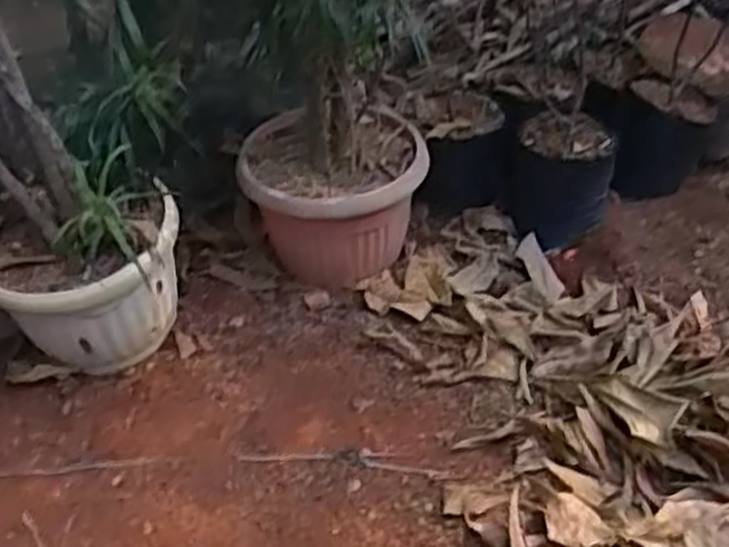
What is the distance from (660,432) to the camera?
144.5 centimetres

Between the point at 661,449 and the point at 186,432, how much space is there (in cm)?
82.1

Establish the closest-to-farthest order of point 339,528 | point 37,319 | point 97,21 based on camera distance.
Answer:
point 339,528
point 37,319
point 97,21

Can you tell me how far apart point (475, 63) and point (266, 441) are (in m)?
1.151

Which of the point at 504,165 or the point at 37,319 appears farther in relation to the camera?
the point at 504,165

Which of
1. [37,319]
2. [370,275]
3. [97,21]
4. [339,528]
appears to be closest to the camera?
[339,528]

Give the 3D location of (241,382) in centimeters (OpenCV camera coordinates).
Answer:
(-23.3, 20.6, 167.0)

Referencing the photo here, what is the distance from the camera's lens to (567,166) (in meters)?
1.826

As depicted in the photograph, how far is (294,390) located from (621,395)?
584mm

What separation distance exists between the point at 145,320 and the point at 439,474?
62.9 cm

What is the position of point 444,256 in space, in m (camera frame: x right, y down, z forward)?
(0.168, -0.036, 1.838)

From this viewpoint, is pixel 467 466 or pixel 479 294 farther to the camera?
pixel 479 294

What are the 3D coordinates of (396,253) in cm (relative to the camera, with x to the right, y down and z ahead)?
(6.8, -4.1, 183.6)

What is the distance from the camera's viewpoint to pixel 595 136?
1809mm

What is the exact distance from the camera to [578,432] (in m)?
1.482

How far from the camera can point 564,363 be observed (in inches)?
63.62

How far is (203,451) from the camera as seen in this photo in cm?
156.4

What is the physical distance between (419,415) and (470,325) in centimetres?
23.3

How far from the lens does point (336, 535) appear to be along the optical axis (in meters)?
1.415

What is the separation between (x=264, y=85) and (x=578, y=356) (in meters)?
0.858

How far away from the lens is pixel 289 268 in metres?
1.856

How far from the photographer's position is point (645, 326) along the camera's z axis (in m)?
1.630

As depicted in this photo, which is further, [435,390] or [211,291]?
[211,291]
